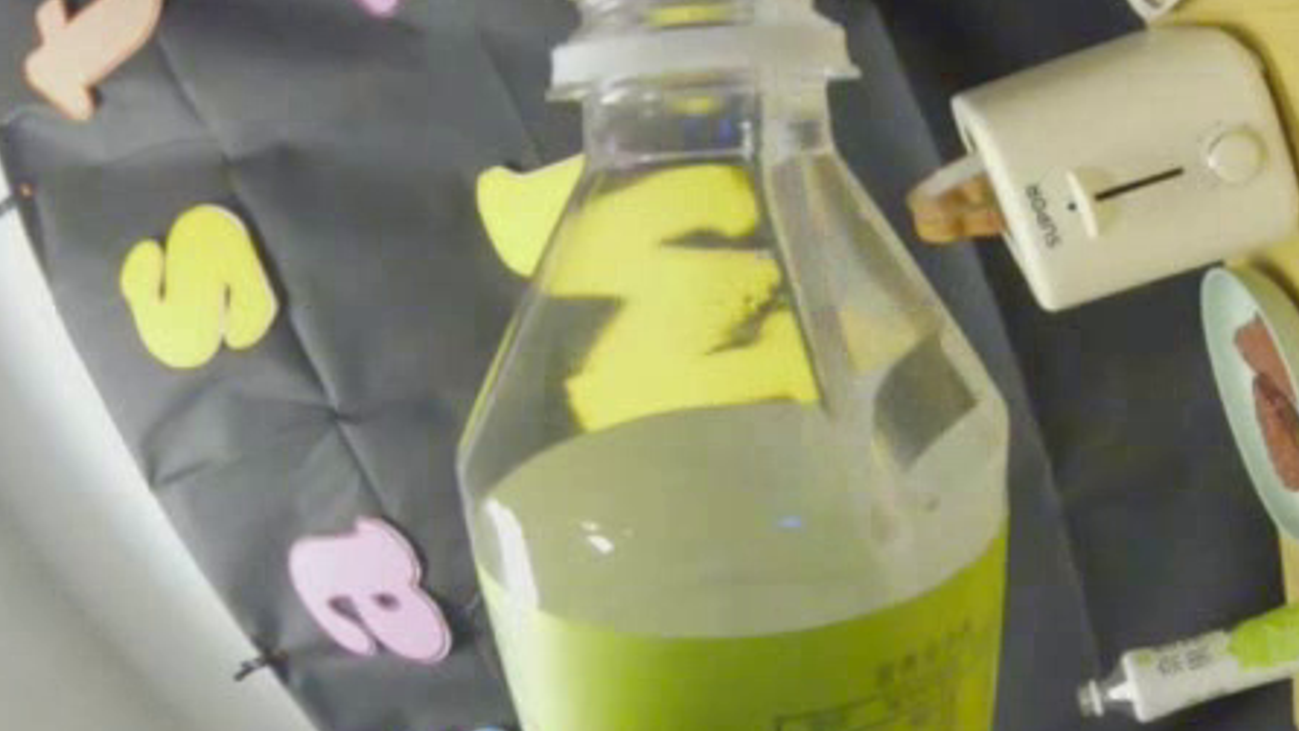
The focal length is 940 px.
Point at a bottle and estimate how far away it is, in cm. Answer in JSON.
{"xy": [735, 452], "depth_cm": 8.3}
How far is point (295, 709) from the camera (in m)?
1.17
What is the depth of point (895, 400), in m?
0.09
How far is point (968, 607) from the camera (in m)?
0.09
